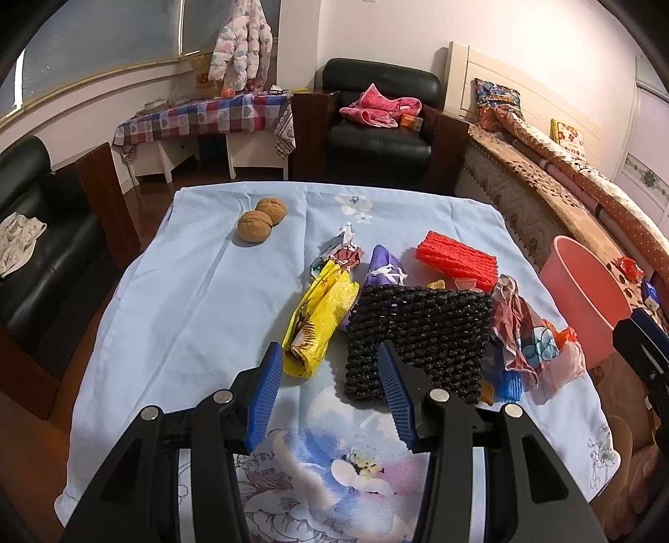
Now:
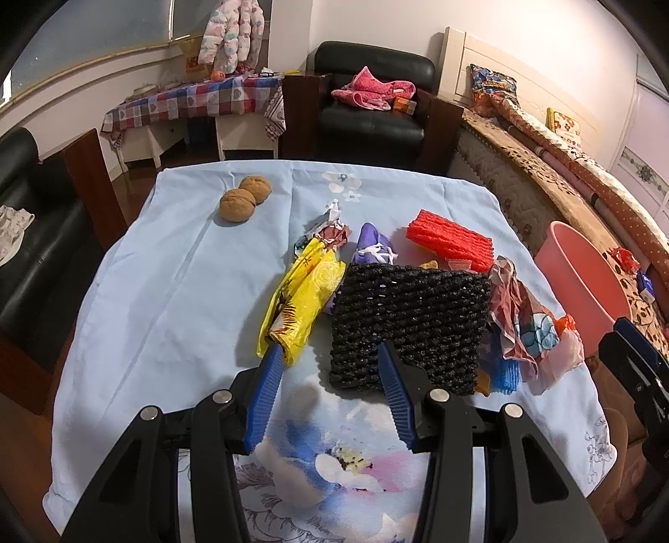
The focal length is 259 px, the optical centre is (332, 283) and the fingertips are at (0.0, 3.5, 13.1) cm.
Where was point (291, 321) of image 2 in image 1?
[310, 337]
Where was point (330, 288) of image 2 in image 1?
[345, 307]
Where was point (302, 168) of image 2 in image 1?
[316, 190]
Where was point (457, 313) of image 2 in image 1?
[462, 329]
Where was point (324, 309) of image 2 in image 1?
[340, 327]
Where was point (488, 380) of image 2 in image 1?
[492, 391]
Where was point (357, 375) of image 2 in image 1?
[371, 387]
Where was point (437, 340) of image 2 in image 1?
[444, 354]
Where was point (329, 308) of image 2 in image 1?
[344, 325]
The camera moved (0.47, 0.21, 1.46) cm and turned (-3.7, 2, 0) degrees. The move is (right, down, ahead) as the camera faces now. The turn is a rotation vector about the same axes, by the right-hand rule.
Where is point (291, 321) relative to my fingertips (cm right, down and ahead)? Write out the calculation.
Same point in image 1: (310, 337)
Lens distortion: too large to triangulate
Estimated depth ~ 14.6 cm
Right of the camera = (x - centre x) * depth / focal length = (291 - 332) * 14.6 / 259 = -2.3 cm
Down from the camera = (y - centre y) * depth / focal length = (321 - 283) * 14.6 / 259 = 2.1 cm
From the fingertips = (right, down, depth) - fingertips = (-2.3, 2.1, 14.6) - (0.0, 3.5, 13.1) = (-2.3, -1.4, 1.5) cm
Would closing now pinch that exact spot? no
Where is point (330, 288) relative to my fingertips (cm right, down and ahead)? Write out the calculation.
Same point in image 1: (345, 307)
Lens distortion: small
Without the rotation = (345, 307) rotated by (3.7, -2, 0) degrees = (336, 290)
Parallax in x = 336 - 330 = 6 px, too small to triangulate
Estimated depth ~ 17.6 cm
Right of the camera = (x - centre x) * depth / focal length = (330 - 332) * 17.6 / 259 = -0.1 cm
Down from the camera = (y - centre y) * depth / focal length = (288 - 283) * 17.6 / 259 = 0.3 cm
From the fingertips = (right, down, depth) - fingertips = (-0.1, 0.3, 17.6) - (0.0, 3.5, 13.1) = (-0.1, -3.2, 4.5) cm
Would closing now pinch that exact spot? no
